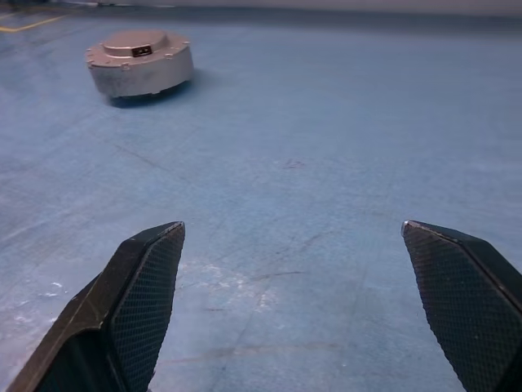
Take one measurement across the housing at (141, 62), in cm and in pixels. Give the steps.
Actual size ~ 9.5 cm
Edges: (88, 68), (191, 57)
Size in the image = sqrt((191 - 88)**2 + (68 - 57)**2) = 104 px
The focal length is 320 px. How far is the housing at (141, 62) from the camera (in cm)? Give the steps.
Distance from the camera = focal length * actual size / size in the image = 320 * 9.5 / 104 = 29.2 cm
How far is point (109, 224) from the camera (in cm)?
19.1
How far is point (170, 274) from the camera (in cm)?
9.0
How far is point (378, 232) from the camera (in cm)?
17.3
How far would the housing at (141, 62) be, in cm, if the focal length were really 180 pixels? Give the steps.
Distance from the camera = focal length * actual size / size in the image = 180 * 9.5 / 104 = 16.4 cm
